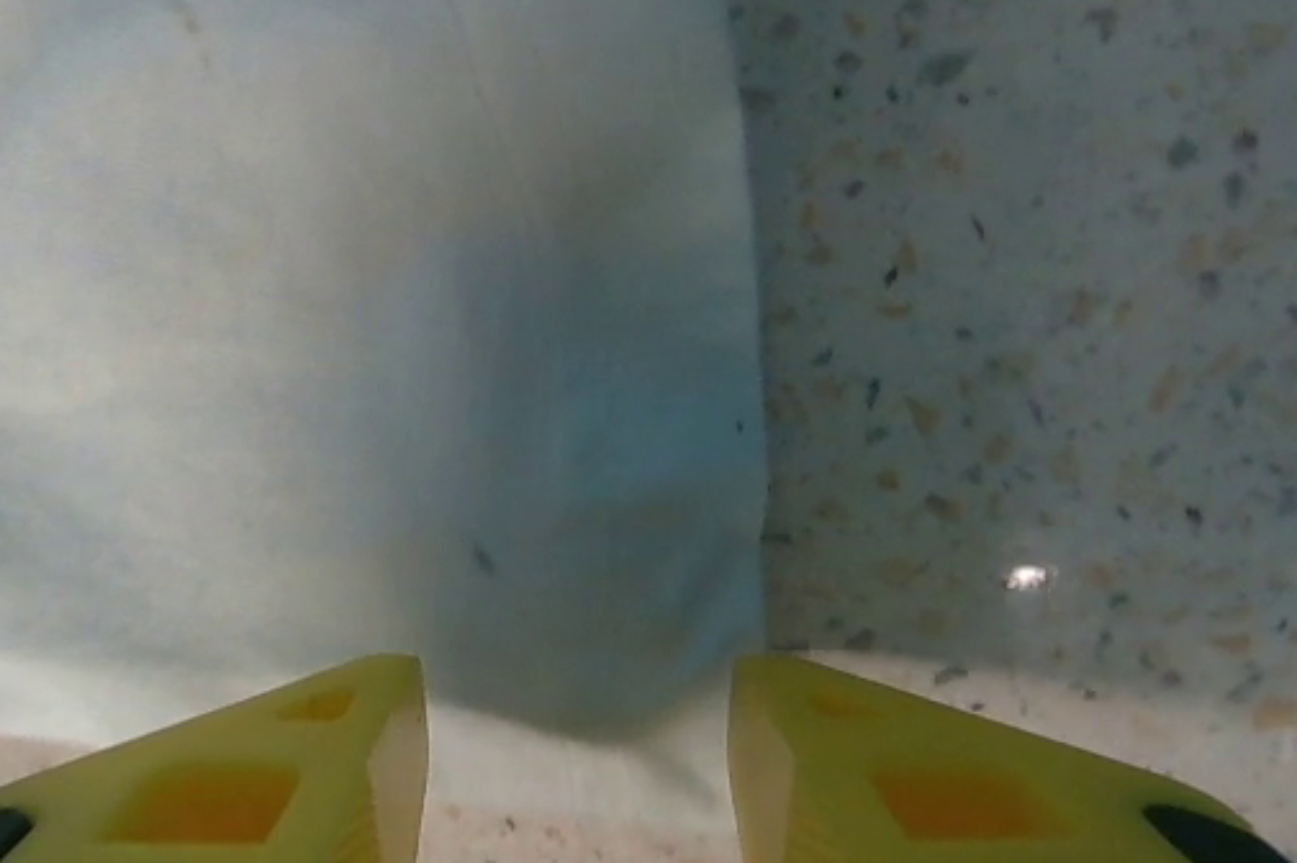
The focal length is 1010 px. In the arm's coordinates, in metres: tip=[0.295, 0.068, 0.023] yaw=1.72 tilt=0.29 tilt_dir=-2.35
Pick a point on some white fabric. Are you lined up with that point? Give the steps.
White fabric: pixel (245, 219)
Going straight down, the gripper lands at: (597, 632)
Offset right in the image ≈ -0.035 m
Offset up in the image ≈ 0.044 m
Image right, in the arm's axes = (cos(yaw), sin(yaw)) = (cos(1.72), sin(1.72)) = (-0.149, 0.989)
Image up, in the arm's axes = (-sin(yaw), cos(yaw)) = (-0.989, -0.149)
Move = offset right × image right + offset up × image up = -0.035 × (-0.149, 0.989) + 0.044 × (-0.989, -0.149) = (-0.038, -0.041) m
Goal = tip + move = (0.295, 0.068) + (-0.038, -0.041) = (0.257, 0.027) m
Distance to move = √((-0.038)² + (-0.041)²) = 0.056 m
Lined up (within 0.02 m)? 0.056 ≥ 0.02, so no
